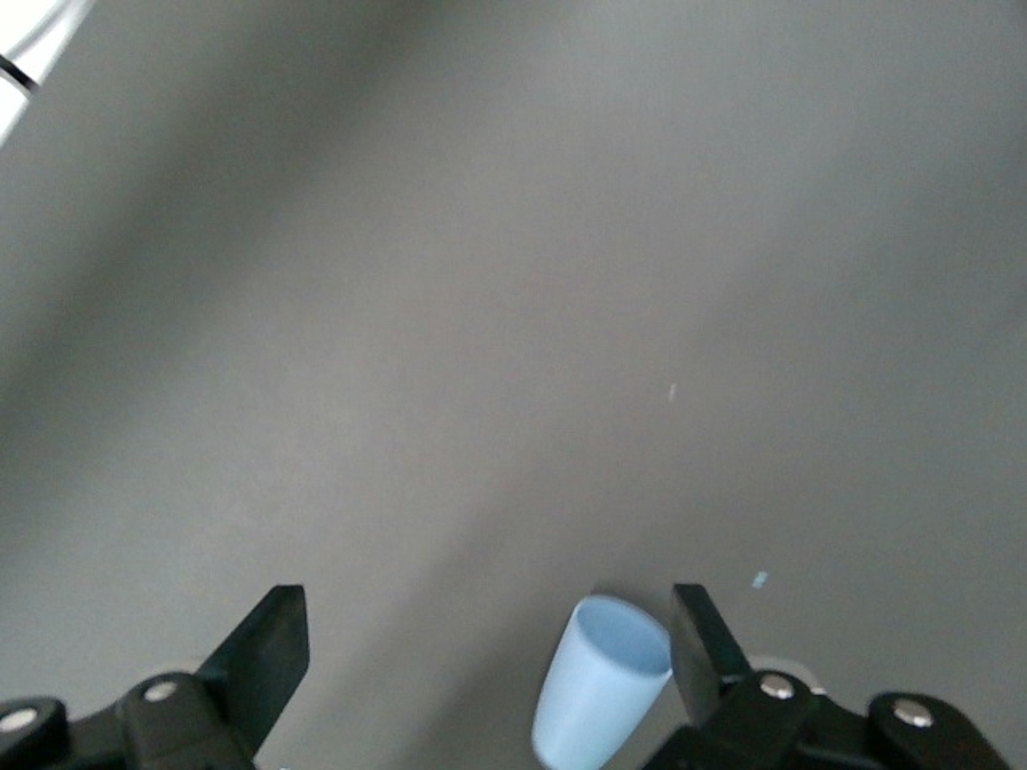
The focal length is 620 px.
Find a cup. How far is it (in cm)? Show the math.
Location: (602, 688)
Edge pixels: (549, 668), (648, 711)
Size in pixels = √((648 - 549)² + (711 - 668)²) = 108 px
Physical size ≈ 7.4 cm
Distance from the camera = focal length × physical size / size in pixels = 620 × 7.4 / 108 = 42.5 cm
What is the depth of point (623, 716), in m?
0.422
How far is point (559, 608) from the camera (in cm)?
47.0
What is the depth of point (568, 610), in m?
0.470
